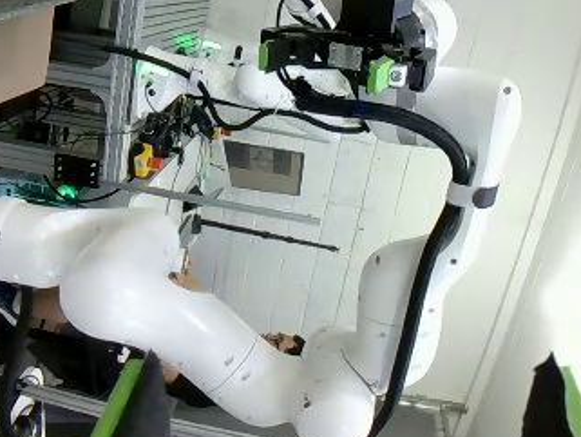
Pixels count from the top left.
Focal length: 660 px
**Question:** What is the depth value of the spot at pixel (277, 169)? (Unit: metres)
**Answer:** 2.997 metres

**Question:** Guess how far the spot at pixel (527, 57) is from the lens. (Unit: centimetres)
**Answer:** 352.9 centimetres

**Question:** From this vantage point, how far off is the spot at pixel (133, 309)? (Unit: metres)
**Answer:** 0.750 metres

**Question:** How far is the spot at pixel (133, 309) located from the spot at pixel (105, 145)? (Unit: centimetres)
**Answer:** 126.8 centimetres

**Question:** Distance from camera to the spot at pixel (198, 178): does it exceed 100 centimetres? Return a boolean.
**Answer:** true

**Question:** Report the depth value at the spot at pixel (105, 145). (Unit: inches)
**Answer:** 75.5 inches

